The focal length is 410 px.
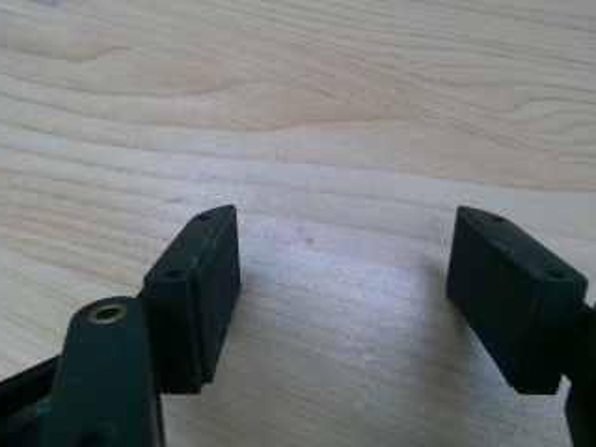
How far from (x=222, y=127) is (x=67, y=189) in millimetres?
52

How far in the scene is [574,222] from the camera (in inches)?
4.70

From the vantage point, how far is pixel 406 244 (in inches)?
4.60

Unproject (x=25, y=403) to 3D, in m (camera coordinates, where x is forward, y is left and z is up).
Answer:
(0.063, 0.042, -0.028)

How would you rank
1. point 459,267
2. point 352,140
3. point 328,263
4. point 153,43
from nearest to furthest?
point 459,267 < point 328,263 < point 352,140 < point 153,43

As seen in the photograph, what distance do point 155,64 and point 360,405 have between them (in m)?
0.136

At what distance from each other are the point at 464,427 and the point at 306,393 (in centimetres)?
3.8

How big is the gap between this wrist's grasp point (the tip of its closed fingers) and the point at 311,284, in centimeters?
1.4

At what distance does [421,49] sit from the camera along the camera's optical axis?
0.156 metres

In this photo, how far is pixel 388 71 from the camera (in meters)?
0.150

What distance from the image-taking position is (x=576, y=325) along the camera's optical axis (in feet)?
0.217

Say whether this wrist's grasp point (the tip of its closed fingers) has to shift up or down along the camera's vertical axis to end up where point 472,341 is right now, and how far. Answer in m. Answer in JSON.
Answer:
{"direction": "down", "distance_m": 0.024}

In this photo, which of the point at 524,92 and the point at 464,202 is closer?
the point at 464,202

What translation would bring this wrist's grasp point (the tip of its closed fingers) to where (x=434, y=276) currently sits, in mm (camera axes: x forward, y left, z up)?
(0, -26, -8)

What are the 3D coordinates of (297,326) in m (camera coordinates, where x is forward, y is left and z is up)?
(0.106, 0.000, -0.027)

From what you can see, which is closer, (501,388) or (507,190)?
(501,388)

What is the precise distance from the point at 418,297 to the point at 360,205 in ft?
0.105

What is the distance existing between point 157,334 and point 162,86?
0.107 meters

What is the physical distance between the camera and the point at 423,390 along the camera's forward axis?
0.098 m

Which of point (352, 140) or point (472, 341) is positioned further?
point (352, 140)

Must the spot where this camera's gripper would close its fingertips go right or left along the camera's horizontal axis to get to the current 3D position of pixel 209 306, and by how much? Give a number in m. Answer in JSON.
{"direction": "left", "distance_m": 0.029}

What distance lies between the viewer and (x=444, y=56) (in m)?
0.154

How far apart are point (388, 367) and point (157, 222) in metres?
0.077

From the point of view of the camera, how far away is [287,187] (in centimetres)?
12.7

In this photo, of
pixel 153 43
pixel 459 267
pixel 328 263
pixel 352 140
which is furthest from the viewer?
pixel 153 43

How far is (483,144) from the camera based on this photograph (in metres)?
0.134

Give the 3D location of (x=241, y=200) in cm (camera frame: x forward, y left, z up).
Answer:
(12.5, 1.7, 0.7)
